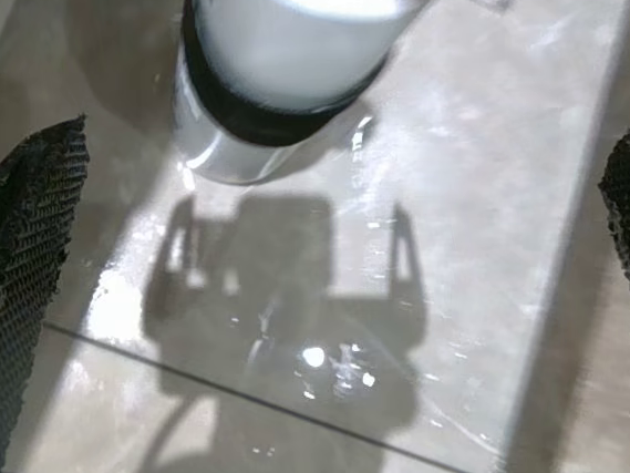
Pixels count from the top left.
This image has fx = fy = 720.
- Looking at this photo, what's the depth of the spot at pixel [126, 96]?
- 13.7 inches
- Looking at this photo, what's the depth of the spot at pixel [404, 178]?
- 15.0 inches
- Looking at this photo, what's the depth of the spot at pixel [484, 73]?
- 15.6 inches
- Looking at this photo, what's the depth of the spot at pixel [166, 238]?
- 13.7 inches
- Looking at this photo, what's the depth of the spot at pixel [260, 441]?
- 14.0 inches
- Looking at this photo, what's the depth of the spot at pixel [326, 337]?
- 14.4 inches
